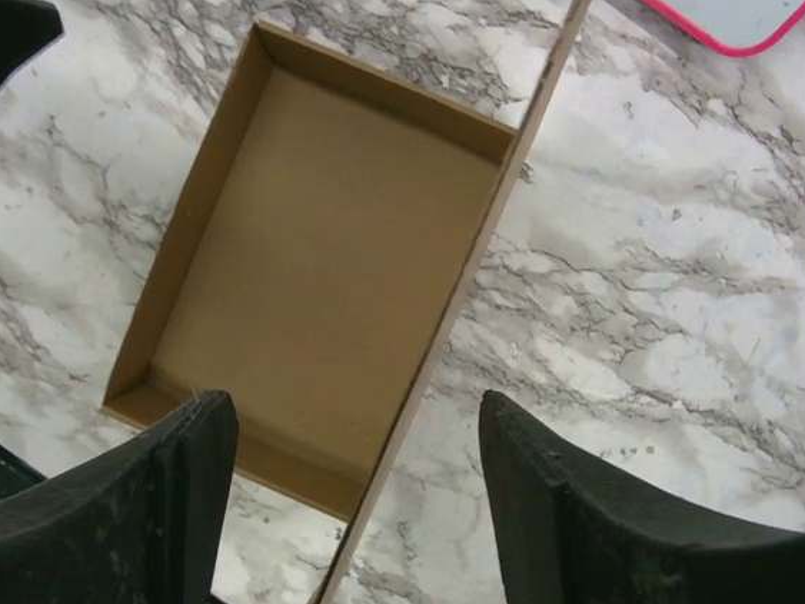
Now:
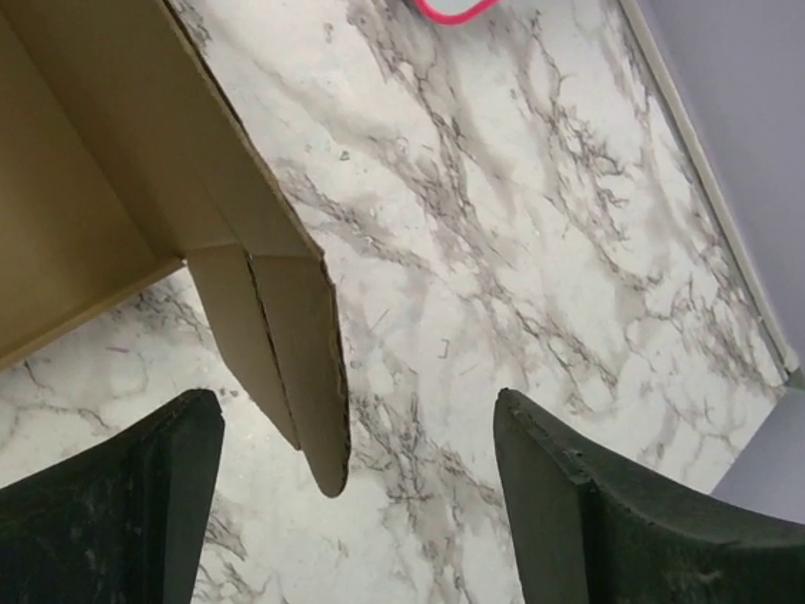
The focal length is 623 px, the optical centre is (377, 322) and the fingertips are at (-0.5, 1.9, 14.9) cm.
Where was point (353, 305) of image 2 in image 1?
[723, 345]
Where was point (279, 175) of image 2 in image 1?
[620, 257]
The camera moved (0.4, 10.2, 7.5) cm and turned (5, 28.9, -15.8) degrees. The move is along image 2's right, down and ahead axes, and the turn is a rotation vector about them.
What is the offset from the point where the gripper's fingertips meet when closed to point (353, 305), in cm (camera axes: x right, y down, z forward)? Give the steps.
In image 1: (723, 345)
Lens distortion: small
Without the rotation = (723, 345) rotated by (-5, -28.9, 15.8) degrees = (360, 436)
Shift in y = 436 - 305 = 131 px
Pixels from centre = 436 - 322 = 114 px
Depth = (focal length * move down - pixels from centre * move ahead) / shift = (623 * 10.2 - 114 * 7.5) / 131 = (6354.6 - 855) / 131 = 5499.6 / 131 = 42.0 cm
Right of the camera = (x - centre x) * depth / focal length = (353 - 377) * 42.0 / 623 = -1.6 cm
Down from the camera = (y - centre y) * depth / focal length = (305 - 322) * 42.0 / 623 = -1.1 cm
From the fingertips = (right, down, depth) - fingertips = (-1.6, -1.1, 42.0) - (-0.5, 1.9, 14.9) = (-1.1, -3.0, 27.1) cm
Would closing now pinch that exact spot? no
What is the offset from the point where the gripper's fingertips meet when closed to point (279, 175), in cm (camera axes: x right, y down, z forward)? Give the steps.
In image 1: (620, 257)
Lens distortion: small
Without the rotation = (620, 257) rotated by (-5, -28.9, 15.8) degrees = (298, 336)
Shift in y = 336 - 175 = 161 px
Pixels from centre = 336 - 322 = 14 px
Depth = (focal length * move down - pixels from centre * move ahead) / shift = (623 * 10.2 - 14 * 7.5) / 161 = (6354.6 - 105) / 161 = 6249.6 / 161 = 38.8 cm
Right of the camera = (x - centre x) * depth / focal length = (279 - 377) * 38.8 / 623 = -6.1 cm
Down from the camera = (y - centre y) * depth / focal length = (175 - 322) * 38.8 / 623 = -9.2 cm
From the fingertips = (right, down, depth) - fingertips = (-6.1, -9.2, 38.8) - (-0.5, 1.9, 14.9) = (-5.6, -11.1, 23.9) cm
Would closing now pinch that exact spot? no
